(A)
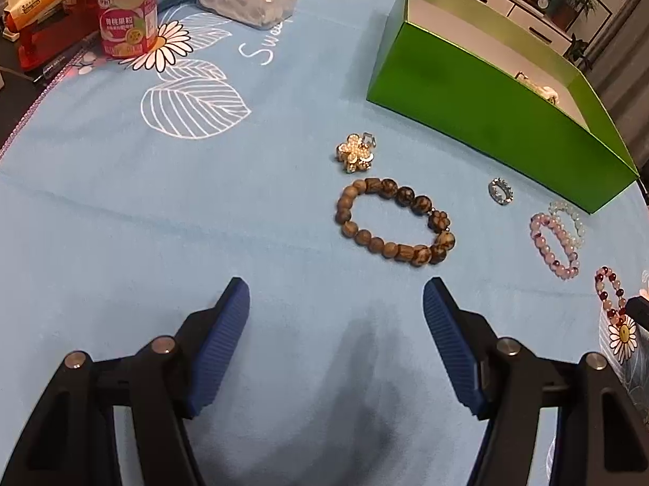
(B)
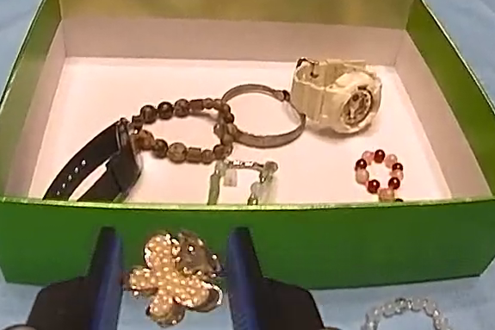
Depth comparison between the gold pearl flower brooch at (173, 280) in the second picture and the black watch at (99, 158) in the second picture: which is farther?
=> the black watch
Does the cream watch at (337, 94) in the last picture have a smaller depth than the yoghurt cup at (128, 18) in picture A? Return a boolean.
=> false
